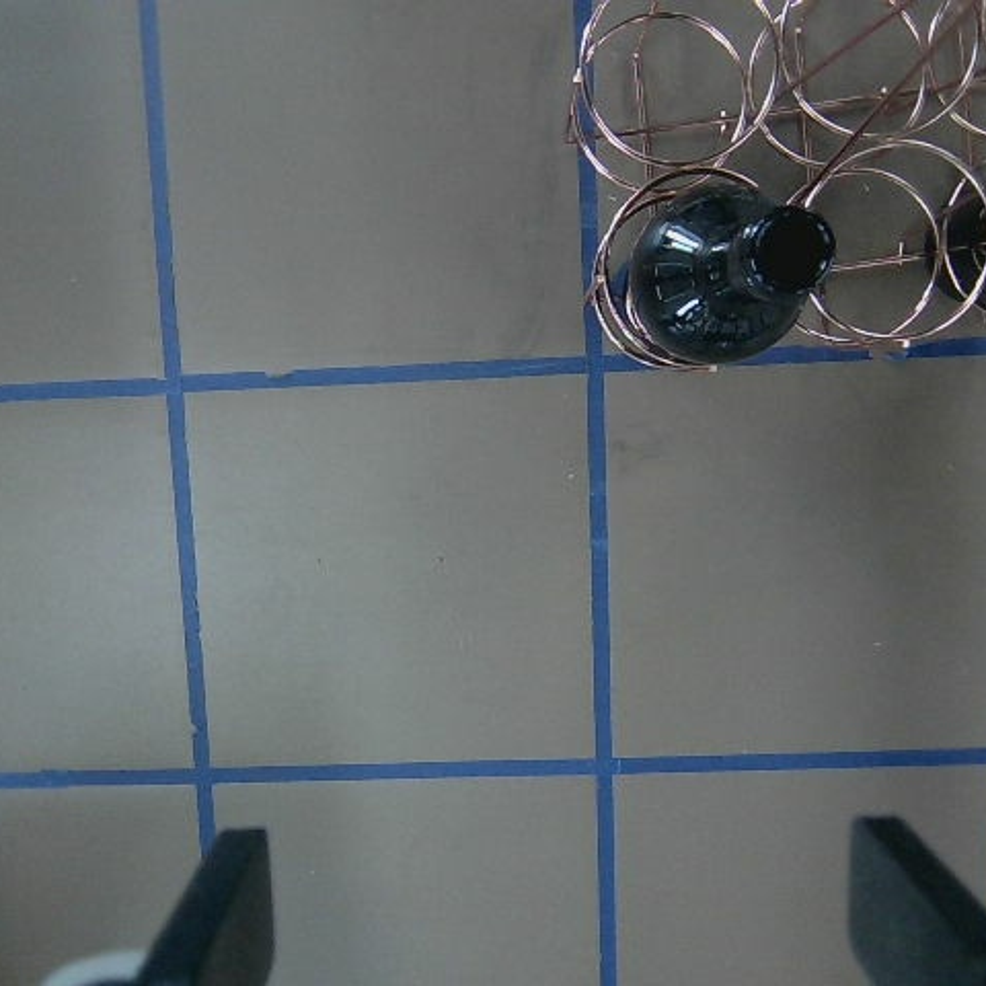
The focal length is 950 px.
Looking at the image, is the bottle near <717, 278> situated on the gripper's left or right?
Right, that's it.
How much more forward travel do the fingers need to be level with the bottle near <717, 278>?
Estimated 0.209 m.
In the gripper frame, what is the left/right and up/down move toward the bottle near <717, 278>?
It's 0.076 m right and 0.121 m up.
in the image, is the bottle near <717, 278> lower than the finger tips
No.
